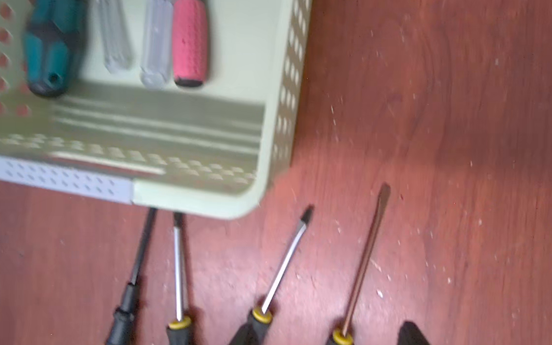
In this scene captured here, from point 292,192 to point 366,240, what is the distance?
0.059 metres

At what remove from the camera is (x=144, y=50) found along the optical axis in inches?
9.94

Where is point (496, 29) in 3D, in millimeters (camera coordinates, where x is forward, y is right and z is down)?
(189, 143, -87)

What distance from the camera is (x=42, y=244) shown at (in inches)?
11.49

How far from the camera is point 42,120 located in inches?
10.83

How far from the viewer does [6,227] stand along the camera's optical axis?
30.0cm

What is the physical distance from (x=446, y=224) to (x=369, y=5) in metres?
0.147

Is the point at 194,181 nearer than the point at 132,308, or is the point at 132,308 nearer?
the point at 194,181

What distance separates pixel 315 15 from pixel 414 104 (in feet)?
0.289

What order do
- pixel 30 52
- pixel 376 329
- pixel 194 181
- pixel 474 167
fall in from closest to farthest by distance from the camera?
pixel 194 181
pixel 474 167
pixel 376 329
pixel 30 52

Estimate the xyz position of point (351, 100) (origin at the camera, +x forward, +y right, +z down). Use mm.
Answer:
(217, 52, -46)

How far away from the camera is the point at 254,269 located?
24.4 centimetres

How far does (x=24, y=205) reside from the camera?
11.57 inches

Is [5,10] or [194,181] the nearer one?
[194,181]

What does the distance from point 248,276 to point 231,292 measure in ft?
0.056

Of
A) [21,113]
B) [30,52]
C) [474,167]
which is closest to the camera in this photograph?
[474,167]

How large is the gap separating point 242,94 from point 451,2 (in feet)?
0.499

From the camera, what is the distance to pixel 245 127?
23.7 cm

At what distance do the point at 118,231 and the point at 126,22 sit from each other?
0.470ft

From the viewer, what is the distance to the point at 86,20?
10.51 inches

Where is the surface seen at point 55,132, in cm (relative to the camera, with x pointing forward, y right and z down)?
(26.4, -15.1, -2.7)

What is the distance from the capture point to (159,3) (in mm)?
245

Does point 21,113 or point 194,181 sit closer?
point 194,181
